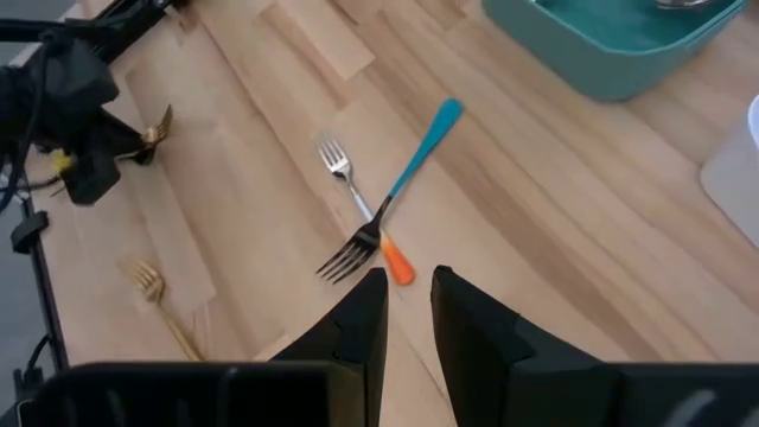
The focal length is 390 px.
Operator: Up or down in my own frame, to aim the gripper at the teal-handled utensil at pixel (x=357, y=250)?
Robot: Down.
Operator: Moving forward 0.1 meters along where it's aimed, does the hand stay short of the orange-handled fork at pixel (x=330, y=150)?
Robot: Yes.
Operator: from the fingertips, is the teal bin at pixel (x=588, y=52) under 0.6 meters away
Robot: Yes.
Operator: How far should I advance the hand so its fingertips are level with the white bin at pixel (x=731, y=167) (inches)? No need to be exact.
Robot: About 5 inches.
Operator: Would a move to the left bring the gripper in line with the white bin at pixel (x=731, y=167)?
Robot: No.
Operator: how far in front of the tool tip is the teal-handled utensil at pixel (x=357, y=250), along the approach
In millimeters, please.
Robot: About 213 millimeters.
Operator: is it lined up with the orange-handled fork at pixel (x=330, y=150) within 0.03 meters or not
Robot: No.
